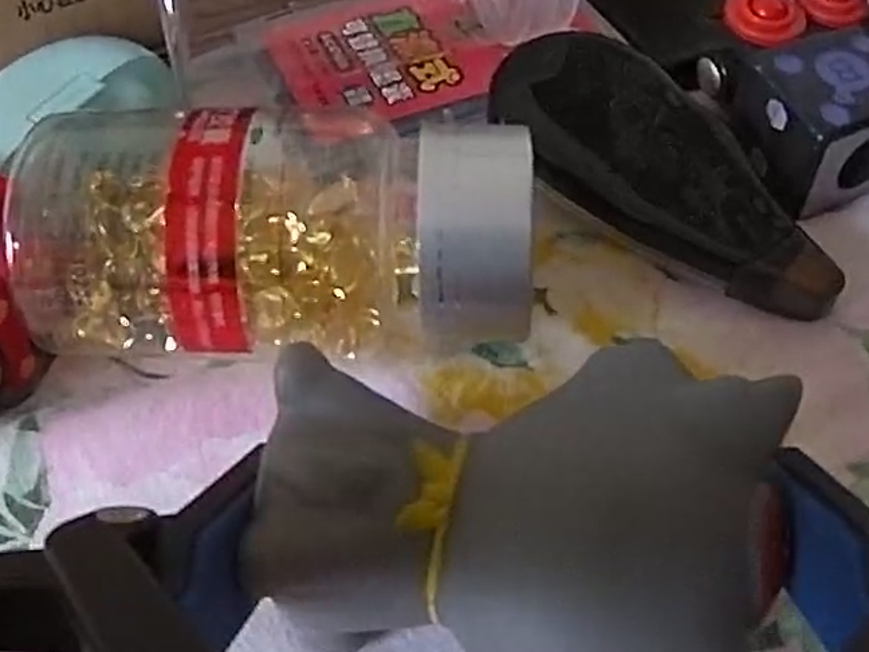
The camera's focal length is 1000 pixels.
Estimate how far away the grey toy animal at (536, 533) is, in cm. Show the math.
Actual span ≈ 6.4 cm
Edge pixels: (256, 511), (757, 551)
Span in the image = √((757 - 256)² + (551 - 511)²) = 503 px
Distance = focal length · actual span / span in the image = 1000 · 6.4 / 503 = 12.7 cm
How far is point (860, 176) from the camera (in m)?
0.218
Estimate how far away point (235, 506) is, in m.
0.120
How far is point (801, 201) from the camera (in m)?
0.215
